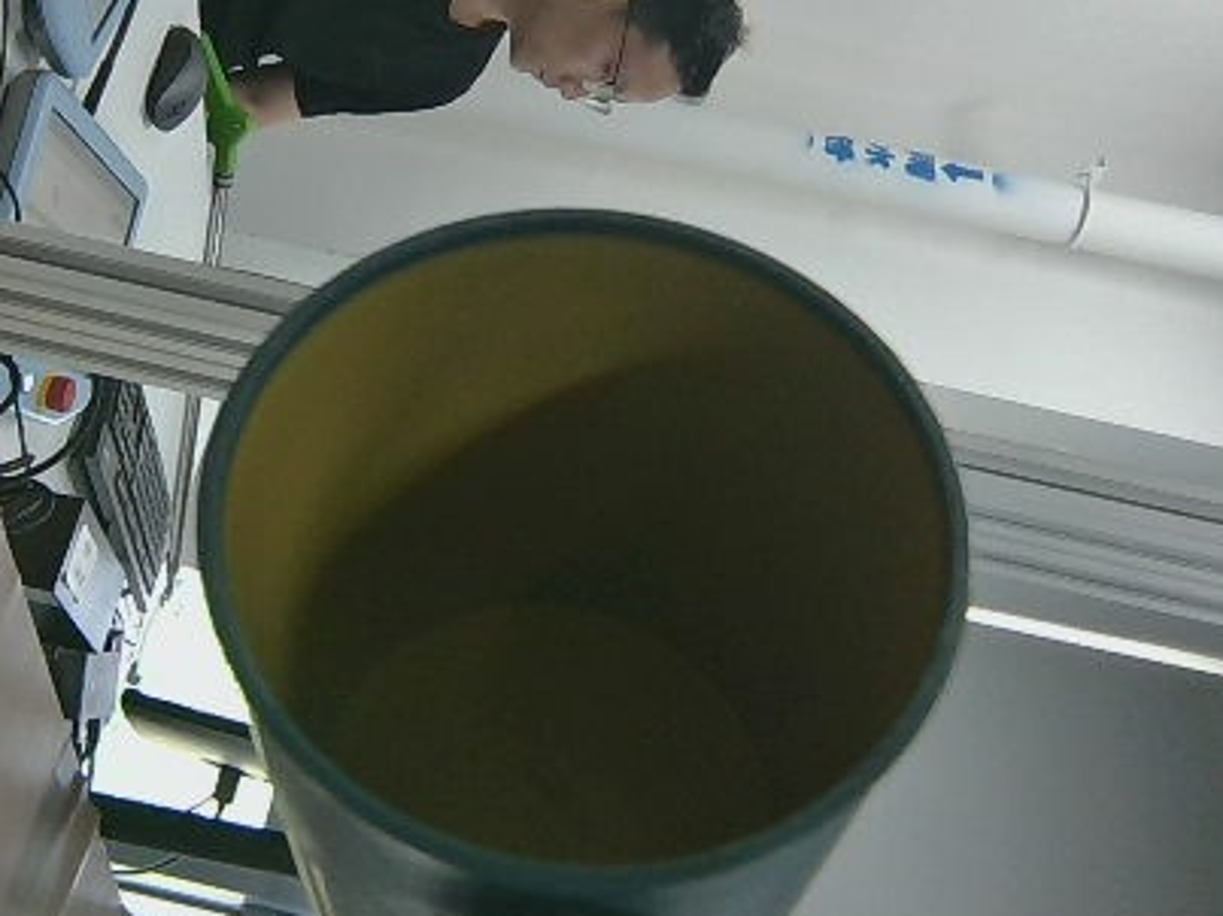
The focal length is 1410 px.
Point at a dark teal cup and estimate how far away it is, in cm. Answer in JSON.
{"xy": [587, 520], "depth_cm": 20.2}
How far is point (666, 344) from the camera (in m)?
0.174
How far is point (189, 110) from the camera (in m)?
1.371
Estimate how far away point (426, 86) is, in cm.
190.6
